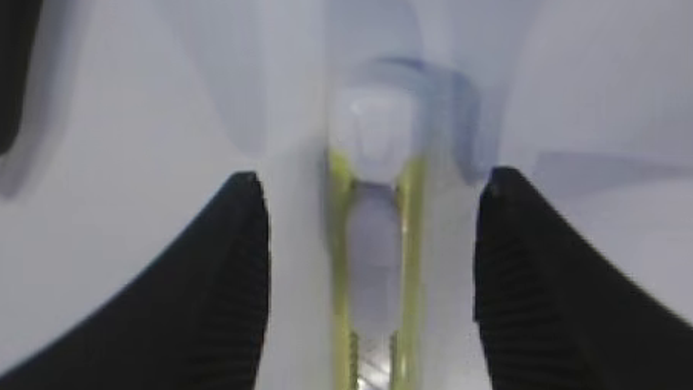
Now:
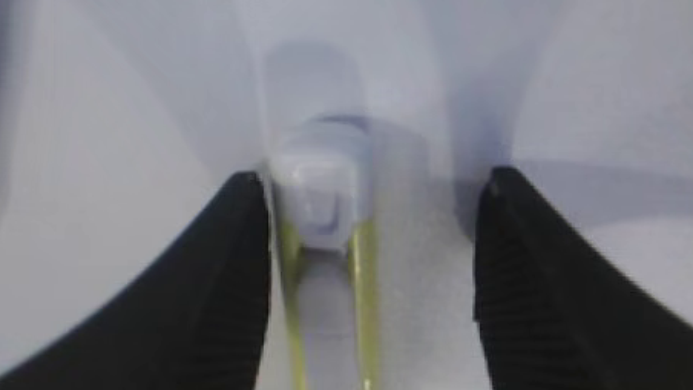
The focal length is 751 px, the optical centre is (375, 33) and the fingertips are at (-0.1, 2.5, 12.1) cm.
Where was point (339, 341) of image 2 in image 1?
[383, 277]
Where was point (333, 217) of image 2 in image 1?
[386, 151]
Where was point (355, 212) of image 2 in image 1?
[407, 148]
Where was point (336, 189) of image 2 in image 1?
[391, 124]
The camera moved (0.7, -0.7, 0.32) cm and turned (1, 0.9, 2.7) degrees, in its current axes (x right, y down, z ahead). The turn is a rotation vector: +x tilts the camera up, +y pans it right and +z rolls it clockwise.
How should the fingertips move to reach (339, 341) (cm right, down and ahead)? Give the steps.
Same point in image 1: (383, 277)
Lens distortion: small
Without the rotation = (383, 277) rotated by (-1, -0.9, -2.7) degrees = (383, 291)
Shift in y = 291 - 341 = -50 px
Pixels from centre = 291 - 33 = 258 px
Depth = (focal length * move down - pixels from centre * move ahead) / shift = (751 * (-0.7) - 258 * 0.32) / (-50) = (-525.7 - 82.56) / (-50) = -608.26 / (-50) = 12.2 cm
Right of the camera = (x - centre x) * depth / focal length = (339 - 375) * 12.2 / 751 = -0.6 cm
Down from the camera = (y - centre y) * depth / focal length = (341 - 33) * 12.2 / 751 = 5.0 cm
From the fingertips = (right, down, depth) - fingertips = (-0.6, 5.0, 12.2) - (-0.1, 2.5, 12.1) = (-0.5, 2.5, 0.1) cm
If I closed now, would that point be between the fingertips? no
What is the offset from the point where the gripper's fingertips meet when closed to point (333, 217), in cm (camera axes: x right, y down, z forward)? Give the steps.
Same point in image 1: (386, 151)
Lens distortion: small
Without the rotation = (386, 151) rotated by (-1, -0.9, -2.7) degrees = (380, 164)
Shift in y = 164 - 217 = -53 px
Pixels from centre = 164 - 33 = 131 px
Depth = (focal length * move down - pixels from centre * move ahead) / shift = (751 * (-0.7) - 131 * 0.32) / (-53) = (-525.7 - 41.92) / (-53) = -567.62 / (-53) = 10.7 cm
Right of the camera = (x - centre x) * depth / focal length = (333 - 375) * 10.7 / 751 = -0.6 cm
Down from the camera = (y - centre y) * depth / focal length = (217 - 33) * 10.7 / 751 = 2.6 cm
From the fingertips = (right, down, depth) - fingertips = (-0.6, 2.6, 10.7) - (-0.1, 2.5, 12.1) = (-0.5, 0.1, -1.4) cm
If I closed now, would that point be between the fingertips? yes
